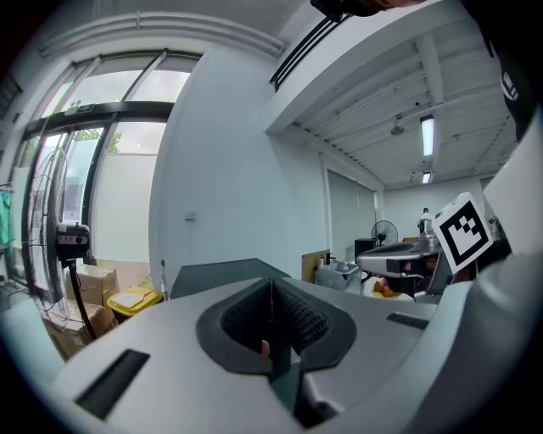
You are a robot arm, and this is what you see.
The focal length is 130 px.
> What's the depth of the spot at pixel column 273, row 164 in this frame?
Somewhere near 1.71 metres.
> Is it the spot at pixel column 295, row 119 or the spot at pixel column 374, row 230 that's farther from the camera?
The spot at pixel column 374, row 230.
> Does the spot at pixel column 215, row 253 appear deeper in the image than the spot at pixel column 265, row 126? Answer yes or no.
No
> When you look at this photo, can you tell me which of the two, the spot at pixel column 291, row 109 or the spot at pixel column 296, row 189, is positioned farther away from the camera that took it?
It's the spot at pixel column 296, row 189.
